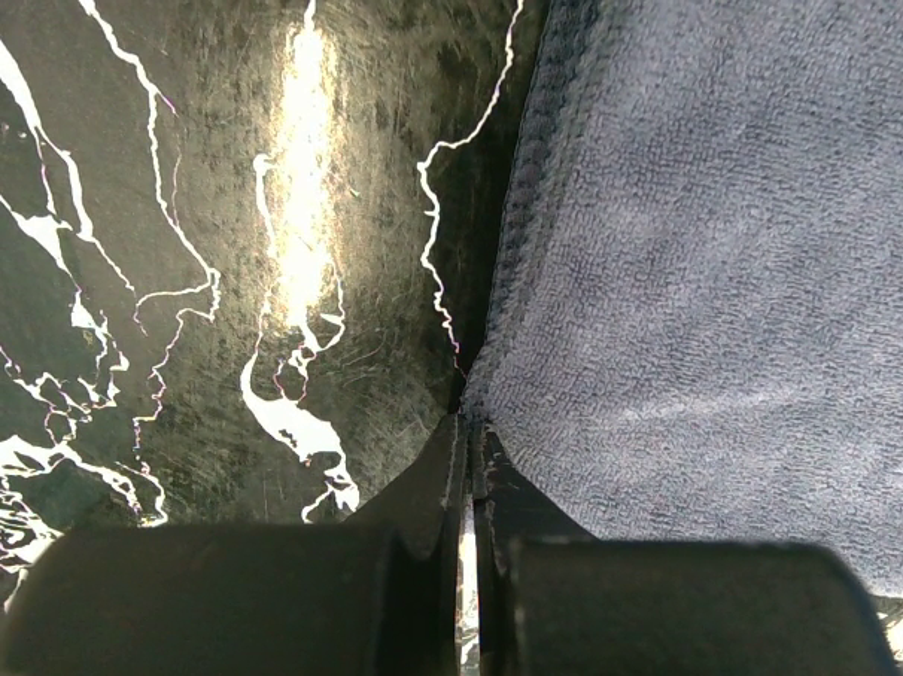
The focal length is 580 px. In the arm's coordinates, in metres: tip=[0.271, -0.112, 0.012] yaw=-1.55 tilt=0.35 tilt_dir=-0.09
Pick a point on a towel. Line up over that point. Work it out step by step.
Towel: pixel (717, 358)
Going straight down, the gripper lands at: (471, 431)
Error right in the picture ≈ 0.059 m
Error up in the picture ≈ 0.023 m
Picture right, in the arm's axes = (cos(yaw), sin(yaw)) = (cos(-1.55), sin(-1.55)) = (0.021, -1.000)
Picture up, in the arm's axes = (-sin(yaw), cos(yaw)) = (1.000, 0.021)
Move = error right × picture right + error up × picture up = 0.059 × (0.021, -1.000) + 0.023 × (1.000, 0.021) = (0.024, -0.059) m
Target = tip + move = (0.271, -0.112) + (0.024, -0.059) = (0.295, -0.171) m
Distance to move = √(0.024² + (-0.059)²) = 0.064 m
Lined up to begin with (within 0.02 m)? 0.064 ≥ 0.02, so no
